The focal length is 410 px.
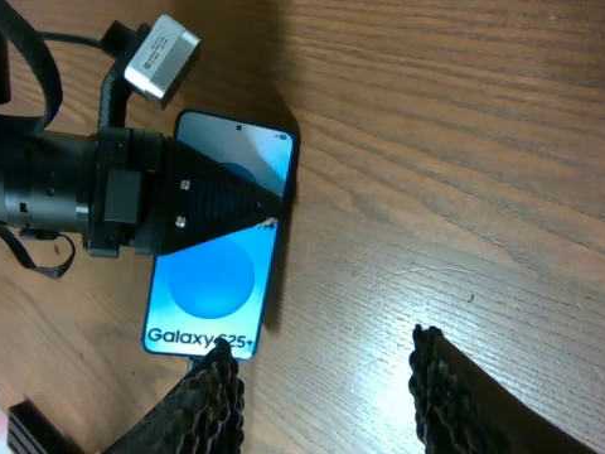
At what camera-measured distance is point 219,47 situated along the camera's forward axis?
0.299 meters

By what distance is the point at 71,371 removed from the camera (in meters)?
0.475

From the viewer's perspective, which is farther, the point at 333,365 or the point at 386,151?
the point at 333,365

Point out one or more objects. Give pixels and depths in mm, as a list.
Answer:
- phone (212, 275): 267 mm

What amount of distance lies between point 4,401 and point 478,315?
0.678m

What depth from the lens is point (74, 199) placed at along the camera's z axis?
209 millimetres

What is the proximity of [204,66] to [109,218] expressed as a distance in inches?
6.34

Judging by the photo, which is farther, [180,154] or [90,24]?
[90,24]

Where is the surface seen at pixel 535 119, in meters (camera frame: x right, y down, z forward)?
(0.111, -0.052, 0.192)

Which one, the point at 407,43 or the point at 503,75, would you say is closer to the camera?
the point at 503,75

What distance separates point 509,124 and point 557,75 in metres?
0.029

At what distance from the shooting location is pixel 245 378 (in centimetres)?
31.9

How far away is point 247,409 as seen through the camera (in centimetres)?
32.0

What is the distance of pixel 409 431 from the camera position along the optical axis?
24.5cm

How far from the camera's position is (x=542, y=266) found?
196mm

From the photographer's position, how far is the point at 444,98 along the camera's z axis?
0.702 ft

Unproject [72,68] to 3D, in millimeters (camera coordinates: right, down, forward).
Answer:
(-230, -158, 410)

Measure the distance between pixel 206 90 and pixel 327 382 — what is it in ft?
0.753
